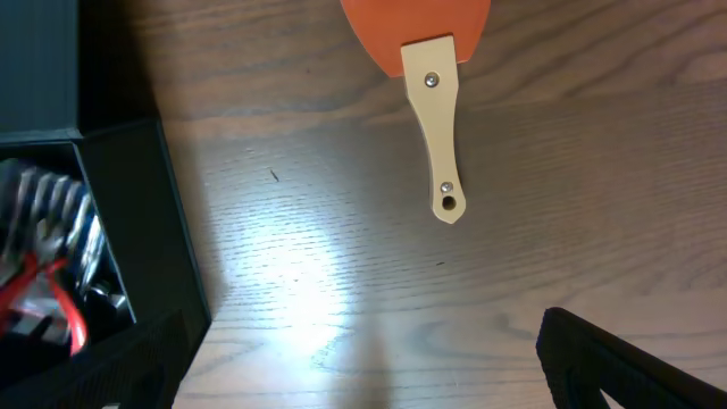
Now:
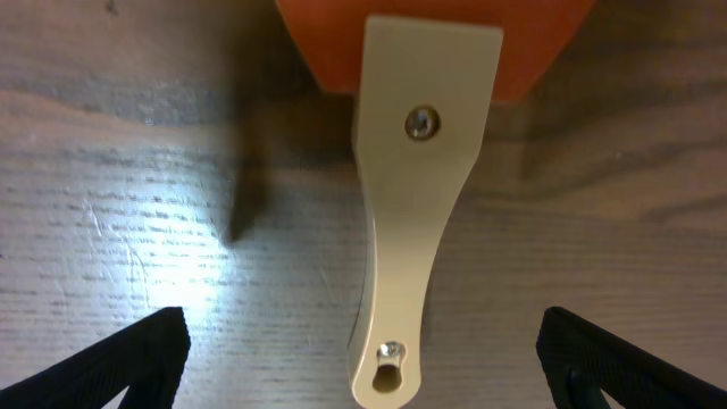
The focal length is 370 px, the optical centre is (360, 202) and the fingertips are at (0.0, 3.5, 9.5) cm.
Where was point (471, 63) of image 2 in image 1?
[444, 51]
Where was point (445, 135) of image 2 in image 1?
[442, 82]
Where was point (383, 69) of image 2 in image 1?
[411, 63]
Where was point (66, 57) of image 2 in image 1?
[295, 94]
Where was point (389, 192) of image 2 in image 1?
[426, 113]
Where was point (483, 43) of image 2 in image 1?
[446, 43]
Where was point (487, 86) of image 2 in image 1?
[453, 58]
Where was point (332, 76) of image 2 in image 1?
[392, 71]
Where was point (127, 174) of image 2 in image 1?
[323, 134]
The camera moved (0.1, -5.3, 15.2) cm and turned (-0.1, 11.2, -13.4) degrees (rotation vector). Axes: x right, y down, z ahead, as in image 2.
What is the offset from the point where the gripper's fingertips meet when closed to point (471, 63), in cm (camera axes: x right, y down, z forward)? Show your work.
Same point in image 1: (444, 51)
Lens distortion: small
With the camera's turn undone = (444, 51) rotated by (0.1, -11.2, 13.4) degrees = (402, 70)
Parallax in x = 402 - 471 = -69 px
Pixels from centre = 402 - 360 = 42 px
Depth = (focal length · move right - pixels from centre · move ahead) / parallax = (370 · 0.1 - 42 · 15.2) / (-69) = (37 - 638.4) / (-69) = -601.4 / (-69) = 8.7 cm
Right of the camera = (x - centre x) · depth / focal length = (471 - 360) · 8.7 / 370 = 2.6 cm
Down from the camera = (y - centre y) · depth / focal length = (63 - 202) · 8.7 / 370 = -3.3 cm
Offset = (right, down, depth) - fingertips = (2.6, -3.3, 8.7) - (0.0, 3.5, 9.5) = (2.6, -6.8, -0.8) cm
Between the fingers? no
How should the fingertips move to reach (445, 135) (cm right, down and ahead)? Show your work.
Same point in image 1: (442, 82)
Lens distortion: small
With the camera's turn undone = (442, 82) rotated by (0.1, -11.2, 13.4) degrees = (394, 98)
Parallax in x = 394 - 445 = -51 px
Pixels from centre = 394 - 360 = 34 px
Depth = (focal length · move right - pixels from centre · move ahead) / parallax = (370 · 0.1 - 34 · 15.2) / (-51) = (37 - 516.8) / (-51) = -479.8 / (-51) = 9.4 cm
Right of the camera = (x - centre x) · depth / focal length = (445 - 360) · 9.4 / 370 = 2.2 cm
Down from the camera = (y - centre y) · depth / focal length = (135 - 202) · 9.4 / 370 = -1.7 cm
Offset = (right, down, depth) - fingertips = (2.2, -1.7, 9.4) - (0.0, 3.5, 9.5) = (2.2, -5.2, -0.1) cm
Between the fingers? no
